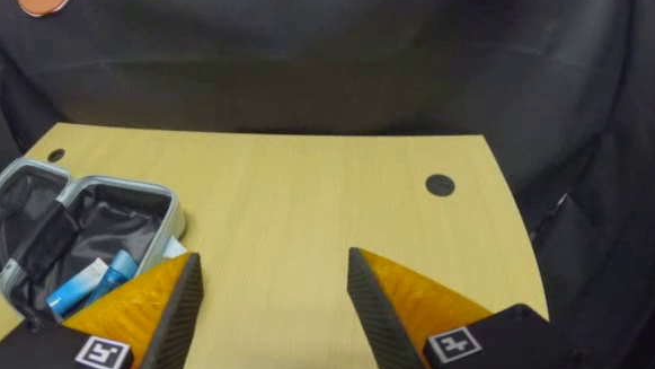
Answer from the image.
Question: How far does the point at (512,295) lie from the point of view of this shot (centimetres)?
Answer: I'd say 46.1 centimetres.

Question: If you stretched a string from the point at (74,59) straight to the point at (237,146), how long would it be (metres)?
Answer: Just about 0.420 metres.

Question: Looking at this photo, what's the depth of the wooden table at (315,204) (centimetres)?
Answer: The wooden table at (315,204) sits about 59.9 centimetres away.

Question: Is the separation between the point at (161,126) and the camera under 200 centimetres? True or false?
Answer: True.

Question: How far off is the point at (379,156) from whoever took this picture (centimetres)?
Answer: Looks like 69.0 centimetres.

